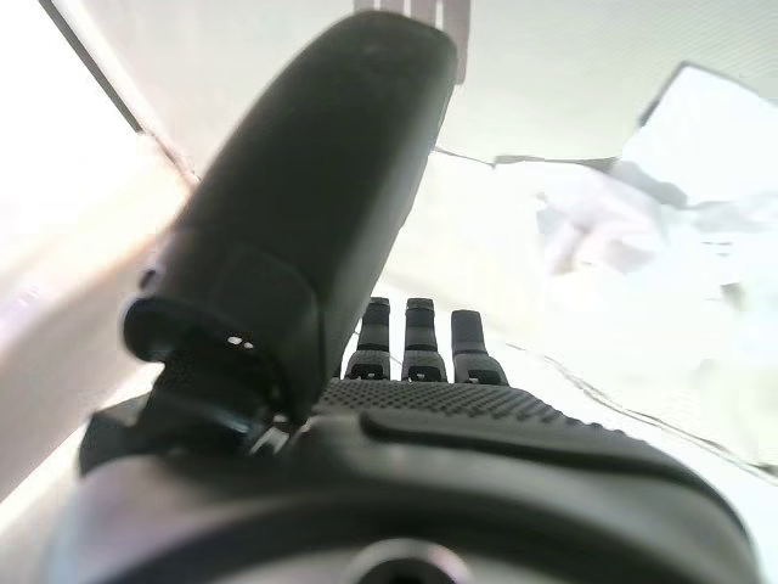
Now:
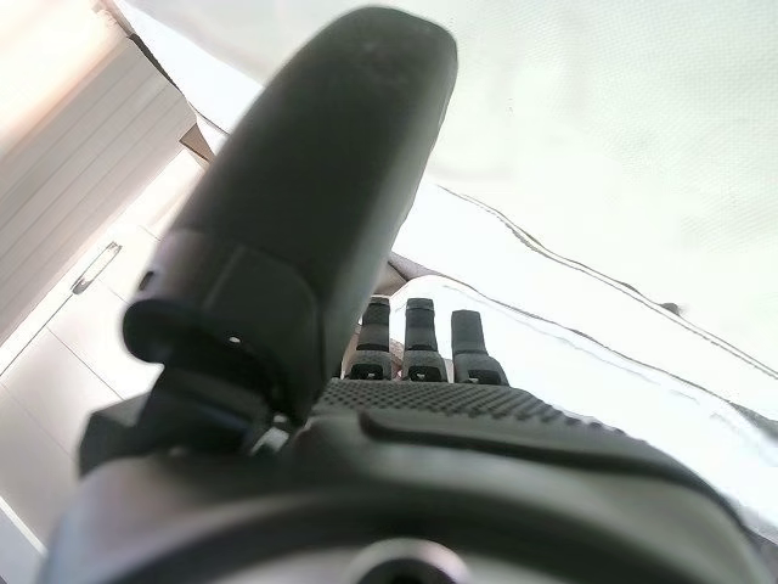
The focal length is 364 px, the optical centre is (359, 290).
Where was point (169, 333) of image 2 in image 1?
on the gripper
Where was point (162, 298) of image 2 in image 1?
on the gripper
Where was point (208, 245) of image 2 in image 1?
on the gripper
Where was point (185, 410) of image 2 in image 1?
on the gripper
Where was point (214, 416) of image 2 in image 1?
on the gripper
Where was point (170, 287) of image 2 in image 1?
on the gripper
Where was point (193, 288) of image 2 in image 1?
on the gripper
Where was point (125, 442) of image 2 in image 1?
on the gripper
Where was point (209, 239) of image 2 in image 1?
on the gripper
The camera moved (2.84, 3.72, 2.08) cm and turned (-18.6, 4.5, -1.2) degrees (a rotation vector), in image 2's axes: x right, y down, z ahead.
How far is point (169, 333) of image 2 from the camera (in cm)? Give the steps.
In image 1: it moves with the camera, so can't triangulate
Depth ~ 4.8 cm
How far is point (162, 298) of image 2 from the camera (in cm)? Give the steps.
In image 1: it moves with the camera, so can't triangulate
Depth ~ 4.6 cm
